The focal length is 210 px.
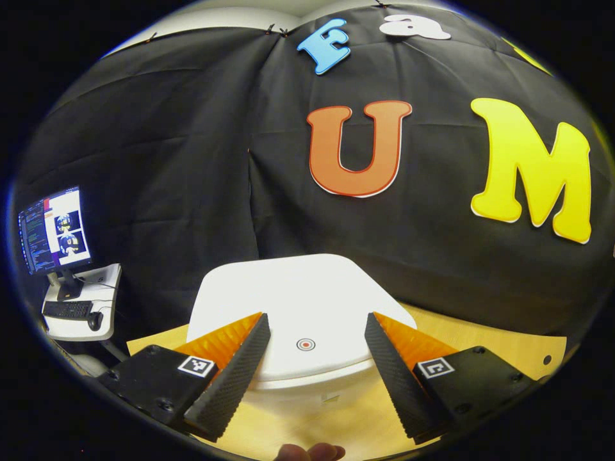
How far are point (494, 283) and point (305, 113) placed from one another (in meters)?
0.726

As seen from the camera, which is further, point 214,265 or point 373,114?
point 214,265

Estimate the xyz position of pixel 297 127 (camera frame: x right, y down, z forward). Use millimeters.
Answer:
(-37, -362, 563)

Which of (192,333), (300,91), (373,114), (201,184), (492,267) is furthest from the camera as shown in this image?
(201,184)

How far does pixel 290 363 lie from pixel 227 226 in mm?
730

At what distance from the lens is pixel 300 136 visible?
56.2cm

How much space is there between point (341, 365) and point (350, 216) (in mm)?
435

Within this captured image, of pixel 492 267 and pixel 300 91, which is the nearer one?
pixel 492 267

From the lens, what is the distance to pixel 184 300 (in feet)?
2.503

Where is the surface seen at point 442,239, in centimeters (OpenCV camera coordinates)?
(28.4, 2.1, 36.6)

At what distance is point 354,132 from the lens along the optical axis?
17.65 inches

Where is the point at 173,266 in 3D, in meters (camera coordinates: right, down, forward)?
(-0.561, 0.164, 0.712)

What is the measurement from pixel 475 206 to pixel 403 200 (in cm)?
16.3

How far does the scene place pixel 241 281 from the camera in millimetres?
223

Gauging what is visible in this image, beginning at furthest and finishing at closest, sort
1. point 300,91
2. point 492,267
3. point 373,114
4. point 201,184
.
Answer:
point 201,184
point 300,91
point 373,114
point 492,267

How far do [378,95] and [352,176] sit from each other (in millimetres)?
257

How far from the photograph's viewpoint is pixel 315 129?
0.522m

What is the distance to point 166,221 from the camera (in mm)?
652

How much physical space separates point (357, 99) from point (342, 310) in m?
0.538

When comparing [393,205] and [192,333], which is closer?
[192,333]

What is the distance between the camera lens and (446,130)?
30.0cm

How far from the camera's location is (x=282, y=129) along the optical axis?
600 mm

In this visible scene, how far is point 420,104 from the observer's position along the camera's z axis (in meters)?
0.318
